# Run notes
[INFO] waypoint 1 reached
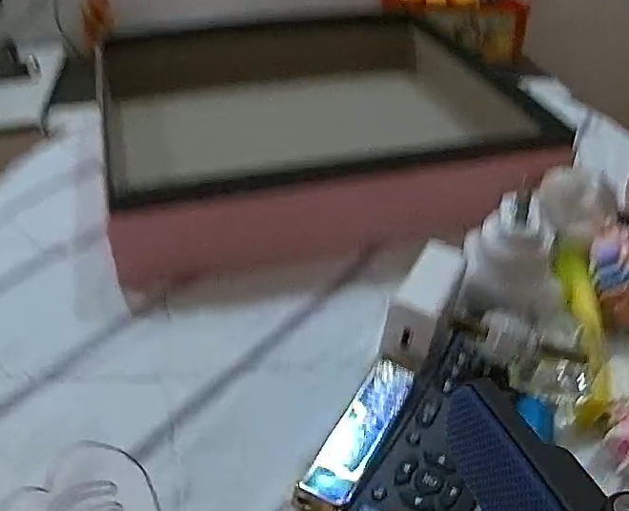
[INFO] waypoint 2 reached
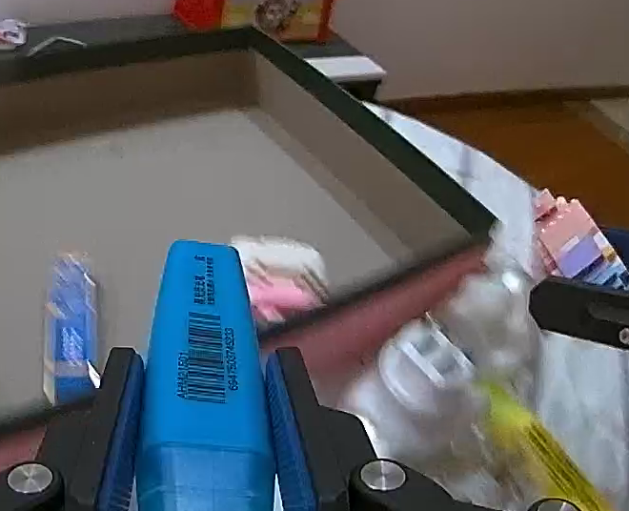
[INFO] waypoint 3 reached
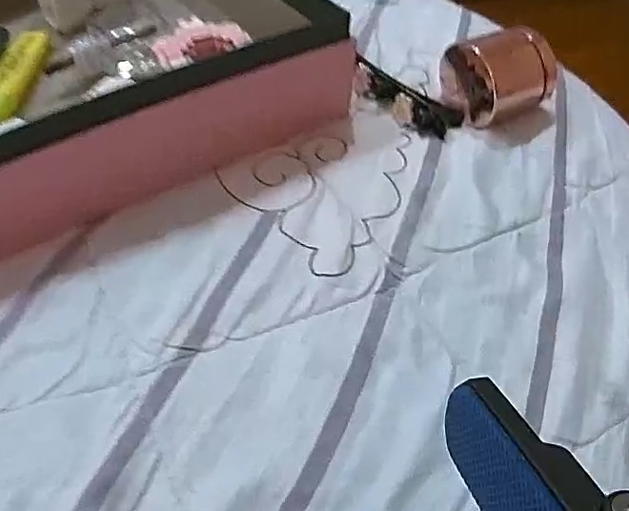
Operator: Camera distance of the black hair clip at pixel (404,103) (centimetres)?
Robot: 29.6 cm
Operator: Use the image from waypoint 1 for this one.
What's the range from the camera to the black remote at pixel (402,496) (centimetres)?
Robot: 19.4 cm
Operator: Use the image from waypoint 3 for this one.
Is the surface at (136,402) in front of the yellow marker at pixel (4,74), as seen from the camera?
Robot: yes
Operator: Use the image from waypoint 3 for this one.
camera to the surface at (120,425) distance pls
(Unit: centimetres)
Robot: 18.6 cm
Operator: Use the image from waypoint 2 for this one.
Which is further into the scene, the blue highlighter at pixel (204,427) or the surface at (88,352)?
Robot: the surface at (88,352)
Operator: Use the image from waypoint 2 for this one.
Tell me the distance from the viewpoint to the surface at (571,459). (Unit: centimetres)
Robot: 24.9 cm
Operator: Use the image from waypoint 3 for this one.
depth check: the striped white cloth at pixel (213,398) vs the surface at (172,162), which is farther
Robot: the surface at (172,162)
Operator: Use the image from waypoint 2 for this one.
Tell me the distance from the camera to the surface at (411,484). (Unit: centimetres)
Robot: 7.7 cm
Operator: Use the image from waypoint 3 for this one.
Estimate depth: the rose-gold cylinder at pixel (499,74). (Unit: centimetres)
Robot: 27.8 cm
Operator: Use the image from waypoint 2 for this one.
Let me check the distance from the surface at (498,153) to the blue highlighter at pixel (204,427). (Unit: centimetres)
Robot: 201.7 cm
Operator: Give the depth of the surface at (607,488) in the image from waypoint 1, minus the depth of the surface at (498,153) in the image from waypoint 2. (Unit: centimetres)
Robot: -175.9 cm
